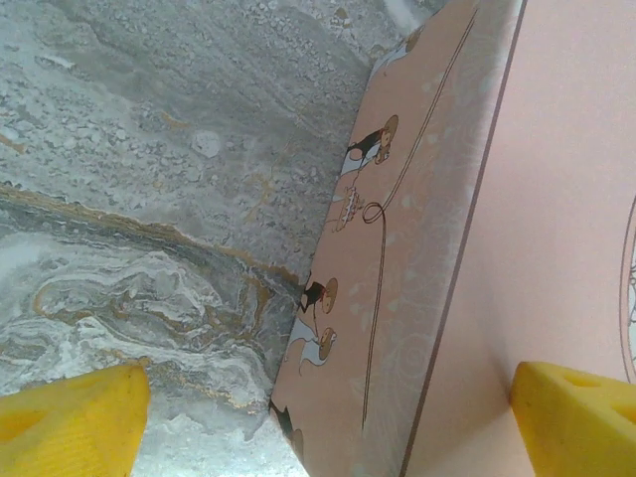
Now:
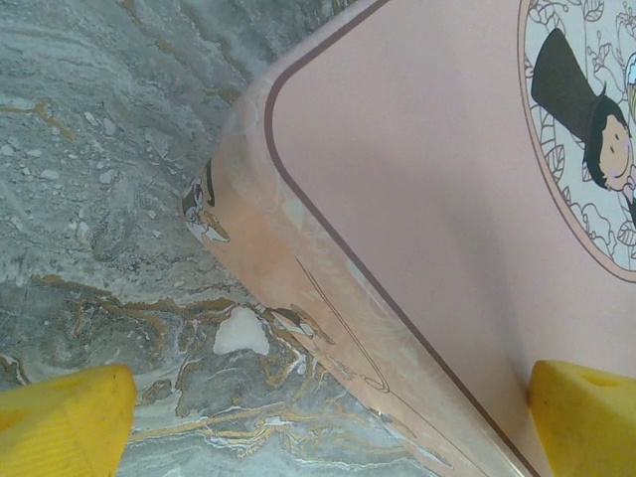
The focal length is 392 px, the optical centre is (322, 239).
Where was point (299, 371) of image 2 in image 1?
hidden
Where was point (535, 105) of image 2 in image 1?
out of view
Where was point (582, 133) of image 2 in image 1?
out of view
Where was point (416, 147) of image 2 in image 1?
out of view
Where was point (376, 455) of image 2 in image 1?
hidden
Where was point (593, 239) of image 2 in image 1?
out of view
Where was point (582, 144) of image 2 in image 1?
out of view
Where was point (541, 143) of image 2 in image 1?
out of view
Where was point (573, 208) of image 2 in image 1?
out of view
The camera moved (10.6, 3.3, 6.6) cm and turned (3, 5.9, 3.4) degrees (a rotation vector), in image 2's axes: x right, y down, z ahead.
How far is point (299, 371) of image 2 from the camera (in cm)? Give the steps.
Same point in image 1: hidden, so can't triangulate
Estimated depth ≈ 15.7 cm
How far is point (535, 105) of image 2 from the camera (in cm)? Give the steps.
Same point in image 1: out of view, so can't triangulate
Estimated depth ≈ 10.2 cm
